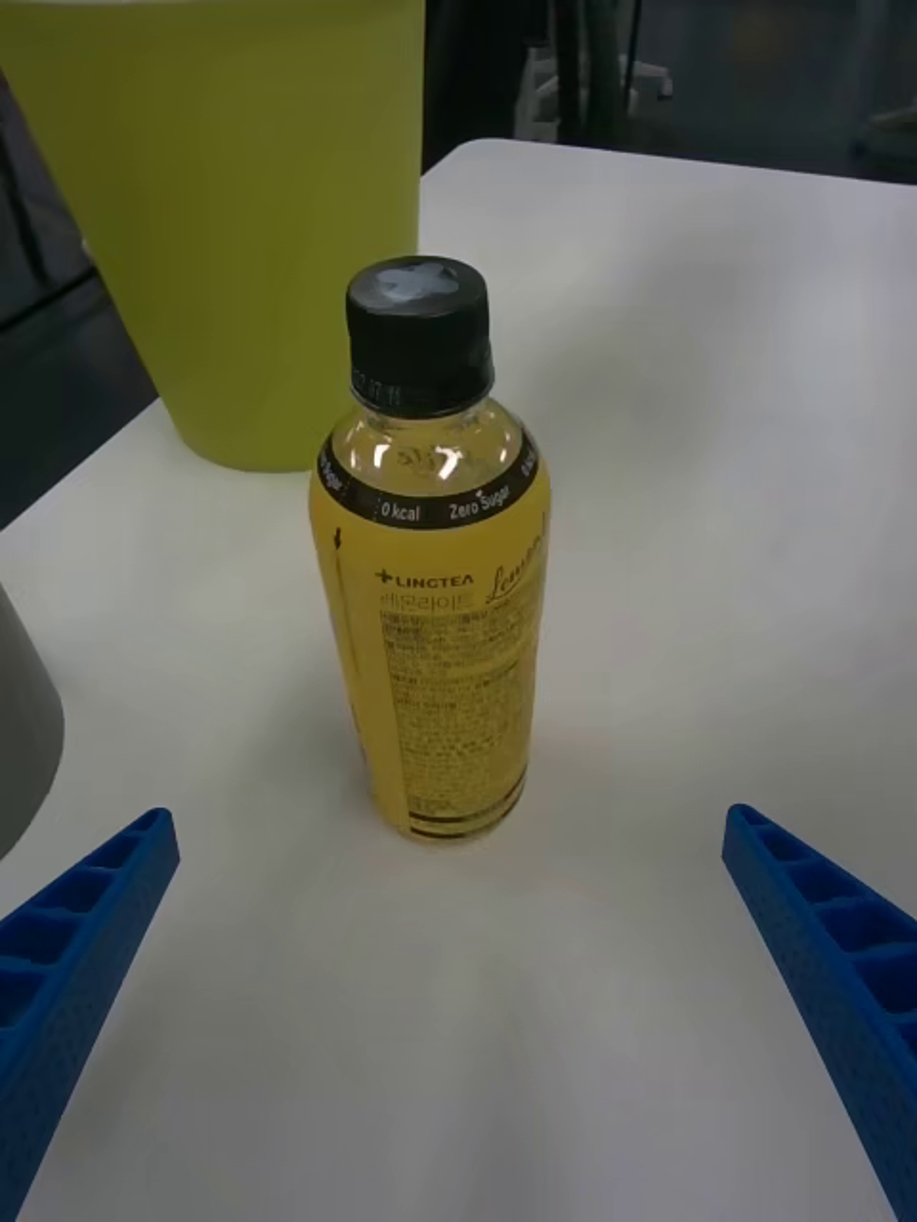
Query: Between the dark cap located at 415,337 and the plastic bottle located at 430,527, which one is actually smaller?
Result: the dark cap
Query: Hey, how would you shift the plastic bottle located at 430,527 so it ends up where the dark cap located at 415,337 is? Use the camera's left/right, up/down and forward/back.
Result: 0.2 centimeters to the left / 3.5 centimeters up / 2.1 centimeters back
